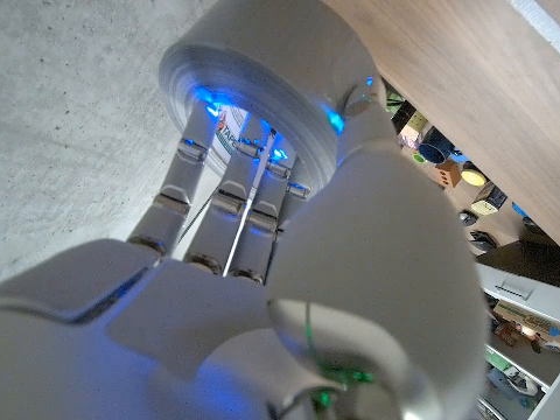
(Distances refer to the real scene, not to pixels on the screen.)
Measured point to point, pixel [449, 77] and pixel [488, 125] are 12.2cm apart.
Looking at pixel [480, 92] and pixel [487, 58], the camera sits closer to pixel [487, 58].
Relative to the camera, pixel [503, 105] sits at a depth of 42.9cm.
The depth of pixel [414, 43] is 46.0cm.
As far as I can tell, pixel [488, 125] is 48.9cm from the camera.
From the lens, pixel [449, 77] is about 46.5cm away.
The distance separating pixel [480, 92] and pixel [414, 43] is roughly 14.0cm.
